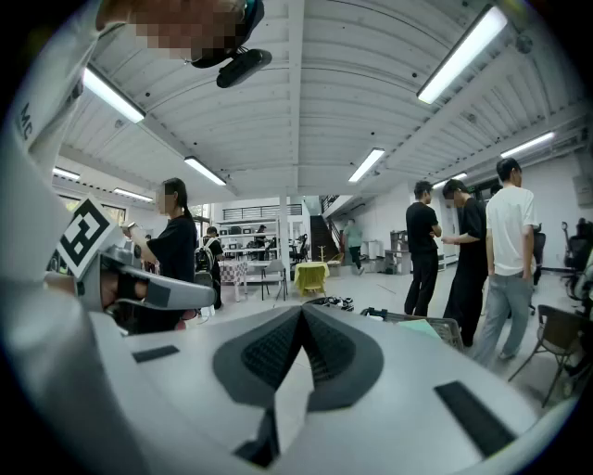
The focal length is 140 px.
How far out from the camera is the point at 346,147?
7.883 ft

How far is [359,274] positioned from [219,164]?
4.92 m

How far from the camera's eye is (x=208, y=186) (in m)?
3.55

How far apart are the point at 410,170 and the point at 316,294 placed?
398.0 centimetres

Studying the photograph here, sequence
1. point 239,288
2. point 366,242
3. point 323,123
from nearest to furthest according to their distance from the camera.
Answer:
point 323,123 < point 239,288 < point 366,242

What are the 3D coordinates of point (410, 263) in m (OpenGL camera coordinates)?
(3.245, -0.806, -3.537)

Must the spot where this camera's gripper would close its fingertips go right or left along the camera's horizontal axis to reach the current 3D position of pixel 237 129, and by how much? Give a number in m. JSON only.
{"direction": "left", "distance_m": 0.984}

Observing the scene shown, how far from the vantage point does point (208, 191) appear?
3.84 m

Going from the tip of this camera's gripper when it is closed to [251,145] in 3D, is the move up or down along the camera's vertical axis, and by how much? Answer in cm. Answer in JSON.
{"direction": "up", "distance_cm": 169.4}

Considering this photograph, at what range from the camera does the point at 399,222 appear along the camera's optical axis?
4.00m

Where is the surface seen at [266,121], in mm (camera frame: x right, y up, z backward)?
(-516, 1688, -1681)

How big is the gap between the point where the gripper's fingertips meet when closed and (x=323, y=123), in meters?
2.48

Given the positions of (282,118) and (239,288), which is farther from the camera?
(239,288)

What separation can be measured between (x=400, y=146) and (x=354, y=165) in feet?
3.67

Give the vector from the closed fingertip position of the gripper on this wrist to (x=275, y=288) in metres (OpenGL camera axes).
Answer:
(-0.652, -1.272, -3.300)

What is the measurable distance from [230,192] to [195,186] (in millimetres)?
1061

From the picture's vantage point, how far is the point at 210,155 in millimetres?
2241

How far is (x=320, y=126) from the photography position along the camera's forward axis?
1.86 m

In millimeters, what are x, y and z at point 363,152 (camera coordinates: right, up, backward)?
(1286, 1730, -2508)

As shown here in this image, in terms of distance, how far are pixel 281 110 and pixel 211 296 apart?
225.1 cm

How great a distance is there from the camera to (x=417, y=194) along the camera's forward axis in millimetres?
1393

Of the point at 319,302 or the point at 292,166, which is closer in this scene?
the point at 319,302

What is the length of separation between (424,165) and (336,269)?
12.644 ft

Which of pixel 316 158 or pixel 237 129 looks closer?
pixel 237 129

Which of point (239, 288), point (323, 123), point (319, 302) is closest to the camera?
point (323, 123)

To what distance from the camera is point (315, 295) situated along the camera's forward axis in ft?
9.34

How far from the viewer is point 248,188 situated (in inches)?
163.65
